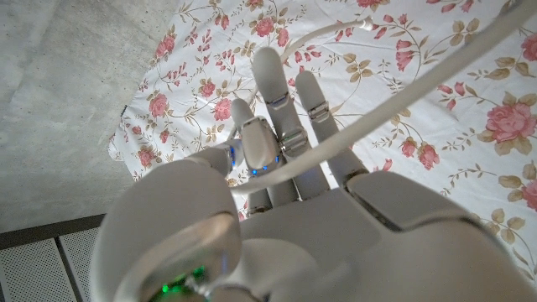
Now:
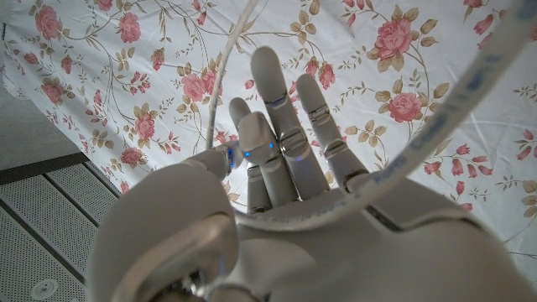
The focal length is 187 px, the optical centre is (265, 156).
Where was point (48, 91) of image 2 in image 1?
[142, 156]
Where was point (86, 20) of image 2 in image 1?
[189, 103]
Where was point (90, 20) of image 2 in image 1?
[191, 103]
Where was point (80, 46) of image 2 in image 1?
[178, 122]
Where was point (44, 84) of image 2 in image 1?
[141, 150]
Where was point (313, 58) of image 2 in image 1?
[409, 138]
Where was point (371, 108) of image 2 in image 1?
[496, 194]
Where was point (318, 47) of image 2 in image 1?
[414, 128]
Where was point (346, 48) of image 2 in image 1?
[449, 129]
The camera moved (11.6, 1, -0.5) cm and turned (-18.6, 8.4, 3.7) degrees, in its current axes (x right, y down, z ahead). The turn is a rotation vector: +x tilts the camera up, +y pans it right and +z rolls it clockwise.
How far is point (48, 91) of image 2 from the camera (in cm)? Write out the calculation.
Match in image 1: (142, 156)
Lens distortion: small, but non-square pixels can throw off triangulation
Depth: about 52.9 cm
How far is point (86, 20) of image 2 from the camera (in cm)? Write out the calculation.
Match in image 1: (189, 103)
Lens distortion: small, but non-square pixels can throw off triangulation
Depth: about 46.1 cm
